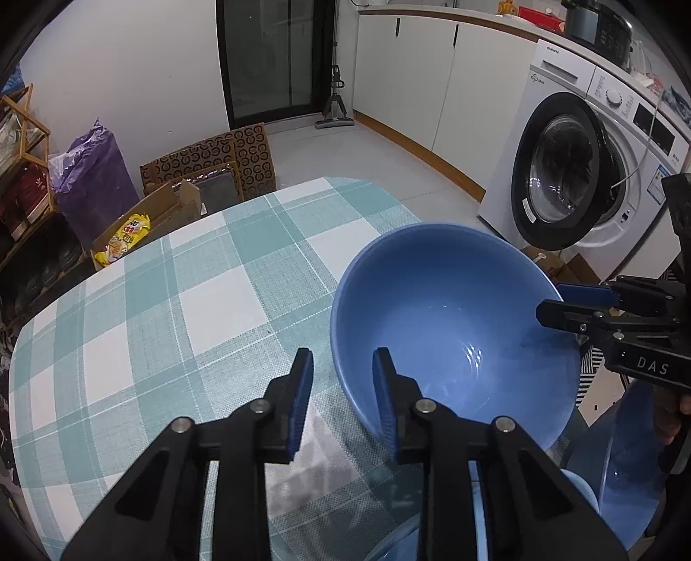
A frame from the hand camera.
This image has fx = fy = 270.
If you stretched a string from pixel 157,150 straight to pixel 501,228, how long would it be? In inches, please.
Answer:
Roughly 53.3 in
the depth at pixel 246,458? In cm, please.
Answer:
Roughly 5.5 cm
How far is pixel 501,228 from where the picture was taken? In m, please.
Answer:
Roughly 0.935 m
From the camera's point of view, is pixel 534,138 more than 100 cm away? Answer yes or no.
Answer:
No
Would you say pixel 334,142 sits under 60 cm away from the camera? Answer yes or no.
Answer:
No
